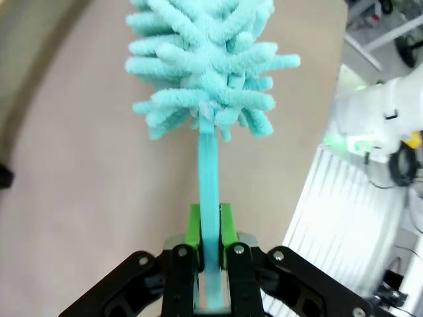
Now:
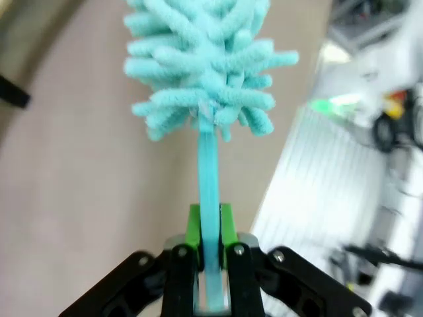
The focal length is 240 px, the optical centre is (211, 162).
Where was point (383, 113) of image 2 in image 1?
[402, 142]
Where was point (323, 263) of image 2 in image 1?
hidden
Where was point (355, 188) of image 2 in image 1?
[370, 230]
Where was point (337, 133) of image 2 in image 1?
[353, 175]
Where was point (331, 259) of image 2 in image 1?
hidden
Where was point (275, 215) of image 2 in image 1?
hidden
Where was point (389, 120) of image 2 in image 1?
[409, 150]
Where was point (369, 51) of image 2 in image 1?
[392, 88]
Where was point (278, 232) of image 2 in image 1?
hidden
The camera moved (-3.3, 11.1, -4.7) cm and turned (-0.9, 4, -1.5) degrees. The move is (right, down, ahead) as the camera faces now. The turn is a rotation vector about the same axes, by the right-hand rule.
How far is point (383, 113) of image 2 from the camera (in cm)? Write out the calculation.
Same point in image 1: (402, 142)
Lens distortion: too large to triangulate
Estimated depth ≈ 61.3 cm
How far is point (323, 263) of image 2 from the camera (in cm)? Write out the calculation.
Same point in image 1: hidden, so can't triangulate
Estimated depth ≈ 57.4 cm
